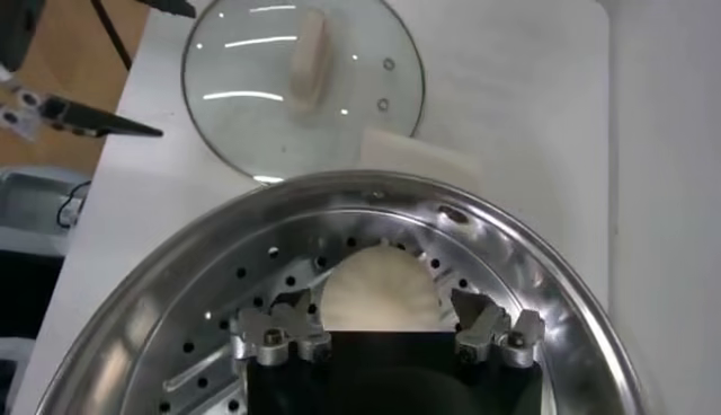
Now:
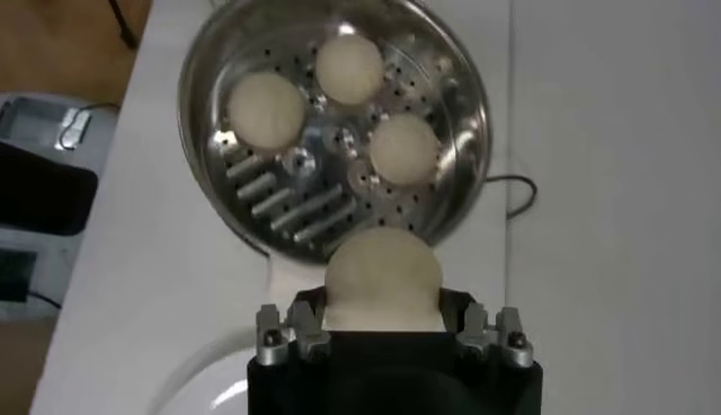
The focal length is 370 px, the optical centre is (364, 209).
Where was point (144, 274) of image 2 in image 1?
out of view
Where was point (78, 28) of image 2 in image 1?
[90, 79]
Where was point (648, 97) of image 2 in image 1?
out of view
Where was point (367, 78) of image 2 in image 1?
hidden
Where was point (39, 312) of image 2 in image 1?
out of view
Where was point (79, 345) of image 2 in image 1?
out of view
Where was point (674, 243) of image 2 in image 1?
out of view
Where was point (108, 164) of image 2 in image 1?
[30, 372]
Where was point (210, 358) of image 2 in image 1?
out of view
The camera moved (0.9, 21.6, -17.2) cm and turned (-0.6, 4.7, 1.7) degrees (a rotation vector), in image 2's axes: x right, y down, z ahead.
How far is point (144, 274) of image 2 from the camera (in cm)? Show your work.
Same point in image 1: out of view, so can't triangulate
Depth by eye ≈ 46.5 cm
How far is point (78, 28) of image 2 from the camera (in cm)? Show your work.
Same point in image 1: (90, 79)
Lens distortion: small
Corrected for the turn = (90, 79) rotated by (0.6, -4.7, -1.7) degrees = (34, 75)
Shift in y = 75 - 28 = 47 px
Pixels from centre = 75 - 209 = -134 px
Depth = (focal length * move down - pixels from centre * move ahead) / shift = (370 * 21.6 - (-134) * (-17.2)) / 47 = (7992 - 2304.8) / 47 = 5687.2 / 47 = 121.0 cm
